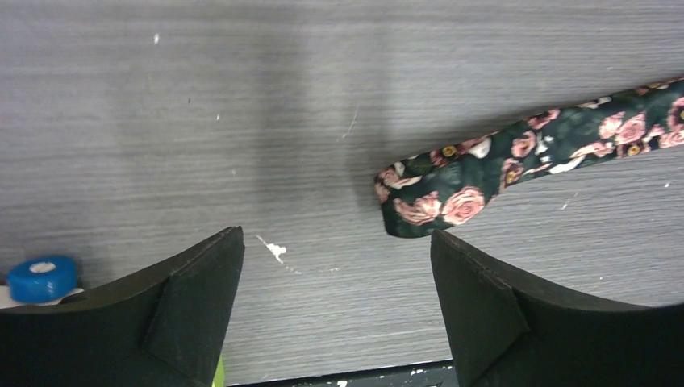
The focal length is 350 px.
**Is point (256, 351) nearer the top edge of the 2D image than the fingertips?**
No

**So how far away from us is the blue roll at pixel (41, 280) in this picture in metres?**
~0.172 meters

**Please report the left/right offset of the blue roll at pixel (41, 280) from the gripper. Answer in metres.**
Left: 0.147 meters

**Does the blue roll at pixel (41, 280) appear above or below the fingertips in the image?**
Below

